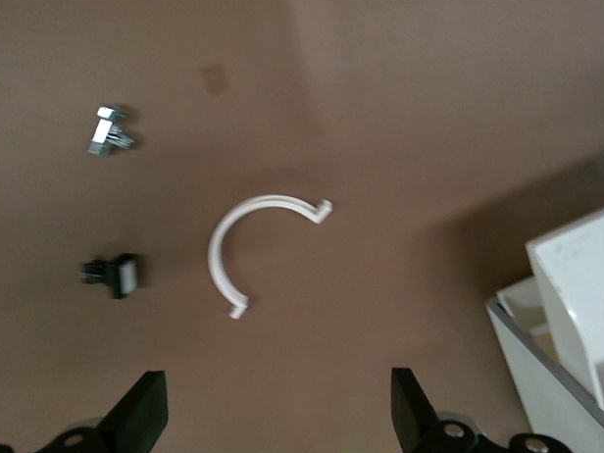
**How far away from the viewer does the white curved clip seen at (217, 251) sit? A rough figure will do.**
Roughly 19 inches

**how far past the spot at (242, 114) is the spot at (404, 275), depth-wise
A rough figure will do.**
Roughly 3 inches

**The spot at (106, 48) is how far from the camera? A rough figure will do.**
Roughly 16 inches

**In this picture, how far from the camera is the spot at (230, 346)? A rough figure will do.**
Roughly 21 inches

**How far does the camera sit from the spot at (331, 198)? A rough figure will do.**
Roughly 19 inches

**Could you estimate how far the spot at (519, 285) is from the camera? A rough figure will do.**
Roughly 20 inches

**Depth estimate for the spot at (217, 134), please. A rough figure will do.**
Roughly 17 inches

